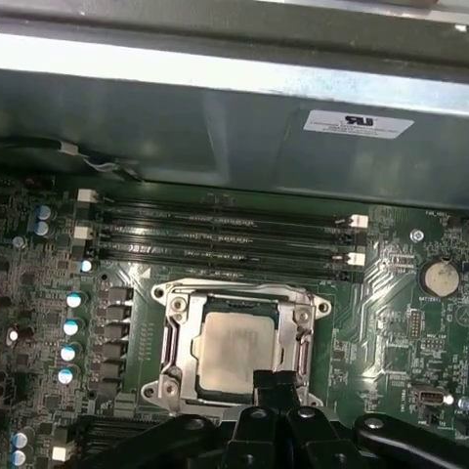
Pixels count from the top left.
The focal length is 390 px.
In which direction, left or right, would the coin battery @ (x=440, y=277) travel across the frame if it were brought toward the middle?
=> left
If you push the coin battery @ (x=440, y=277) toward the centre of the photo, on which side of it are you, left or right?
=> right
